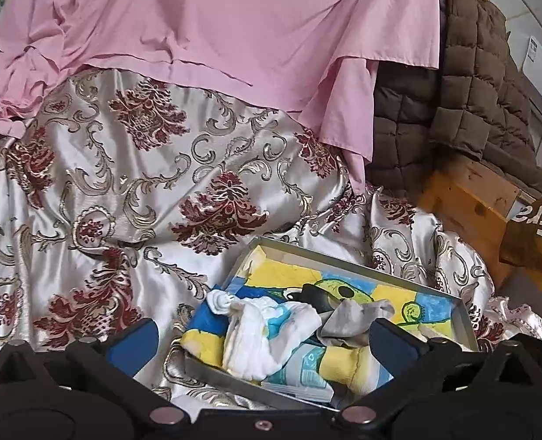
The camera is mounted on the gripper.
The z-distance from the camera to the point at (90, 137) is 47.4 cm.
Between the point at (111, 142) and the point at (41, 260), the distance is 24.4 cm.
The depth of the point at (310, 246) is 55.2 cm.
Between the point at (414, 103) and the point at (111, 142), the one closer to the camera is the point at (111, 142).
The point at (90, 214) lies at roughly 39.7 cm from the camera.
The point at (41, 260) sits 32.9 cm from the camera.
The camera sees the point at (40, 272) at a depth of 31.7 cm.
